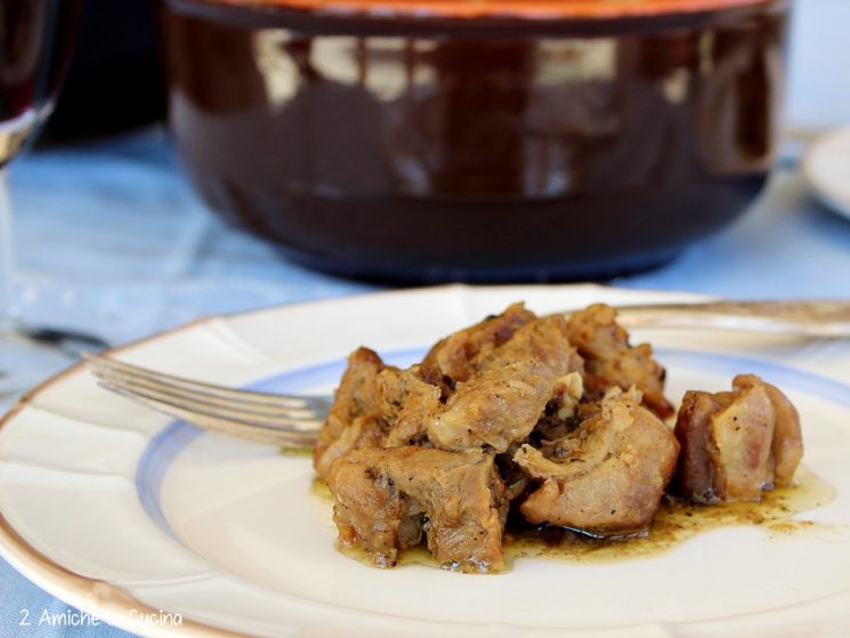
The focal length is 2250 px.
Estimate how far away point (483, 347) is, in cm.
57.7
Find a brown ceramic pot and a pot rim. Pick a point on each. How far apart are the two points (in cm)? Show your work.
Brown ceramic pot: pixel (485, 97), depth ≈ 68.5 cm
Pot rim: pixel (500, 10), depth ≈ 67.7 cm
Difference across the image ≈ 2.6 cm
Depth difference = 68.5 - 67.7 = 0.8 cm
Total distance = √(difference across the image² + depth difference²) = √(2.6² + 0.8²) = 2.7 cm
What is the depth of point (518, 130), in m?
0.689
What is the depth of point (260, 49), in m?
0.700
